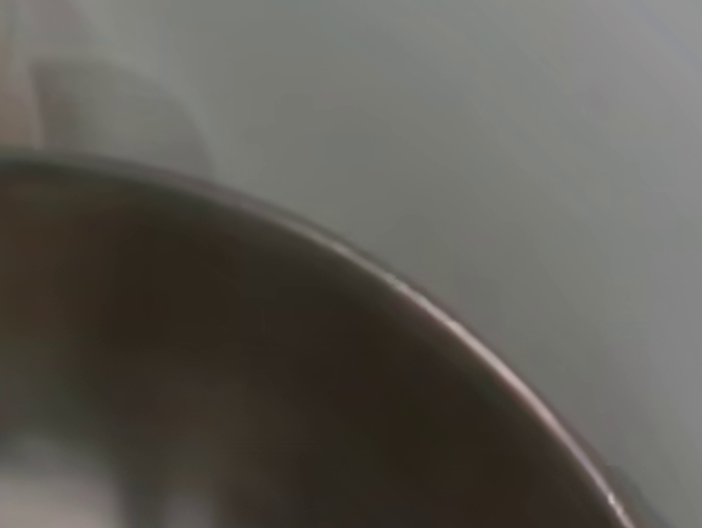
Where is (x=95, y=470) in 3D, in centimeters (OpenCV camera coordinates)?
(-4.4, 3.6, 23.6)

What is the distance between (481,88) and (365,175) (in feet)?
0.11

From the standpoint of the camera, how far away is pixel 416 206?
10.82 inches

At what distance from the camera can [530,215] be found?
27.5 cm

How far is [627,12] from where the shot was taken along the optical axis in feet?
0.98

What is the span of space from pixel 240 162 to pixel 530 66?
6.6 centimetres

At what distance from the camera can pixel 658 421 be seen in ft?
0.84

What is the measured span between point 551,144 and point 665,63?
34 millimetres

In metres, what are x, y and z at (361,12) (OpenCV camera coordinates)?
(0.002, -0.055, 0.294)

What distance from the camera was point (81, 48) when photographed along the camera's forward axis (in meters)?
0.29

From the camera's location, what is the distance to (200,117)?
0.925ft

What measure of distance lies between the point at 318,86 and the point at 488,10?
0.139ft

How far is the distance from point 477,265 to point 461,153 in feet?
0.08

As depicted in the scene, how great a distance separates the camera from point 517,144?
28.2cm

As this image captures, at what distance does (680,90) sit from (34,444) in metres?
0.15

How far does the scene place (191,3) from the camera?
29.4 cm

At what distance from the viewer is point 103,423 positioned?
0.23 meters

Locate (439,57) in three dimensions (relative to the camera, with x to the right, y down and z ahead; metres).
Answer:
(0.019, -0.045, 0.290)
